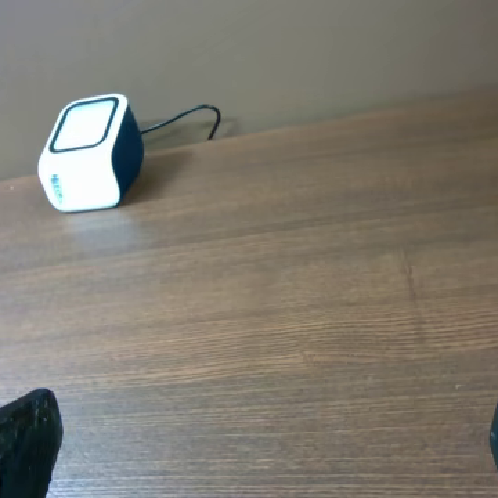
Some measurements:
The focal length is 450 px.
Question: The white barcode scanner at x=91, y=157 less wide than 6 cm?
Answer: No.

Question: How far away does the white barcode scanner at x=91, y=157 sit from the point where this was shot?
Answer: 46.7 cm.

